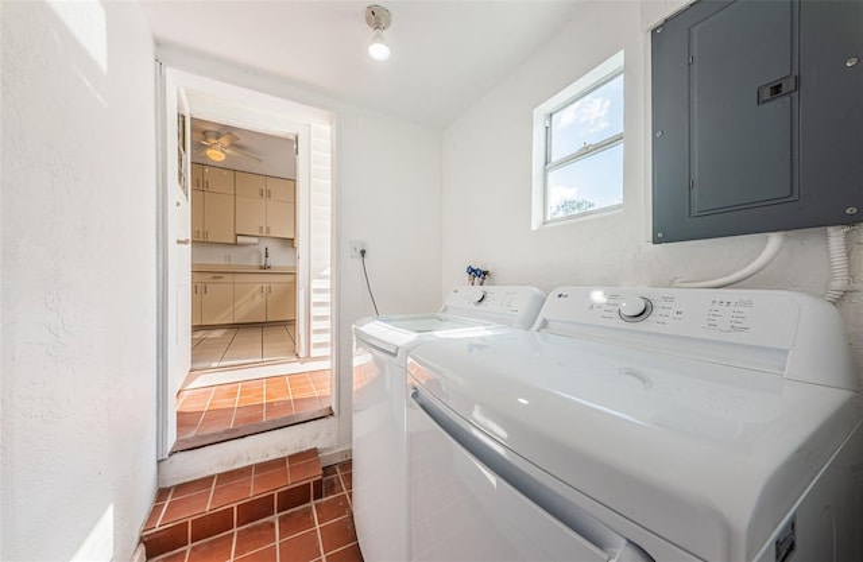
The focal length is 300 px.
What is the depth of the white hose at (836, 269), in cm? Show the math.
Edge pixels: (839, 226), (837, 302)
Physical size ≈ 17.0 cm
Size in the image = √((839 - 837)² + (302 - 226)²) = 76 px
Depth = focal length × physical size / size in the image = 300 × 17.0 / 76 = 67.1 cm
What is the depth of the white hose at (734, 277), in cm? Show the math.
Edge pixels: (671, 286), (783, 232)
Physical size ≈ 31.9 cm
Size in the image = √((783 - 671)² + (286 - 232)²) = 124 px
Depth = focal length × physical size / size in the image = 300 × 31.9 / 124 = 77.2 cm
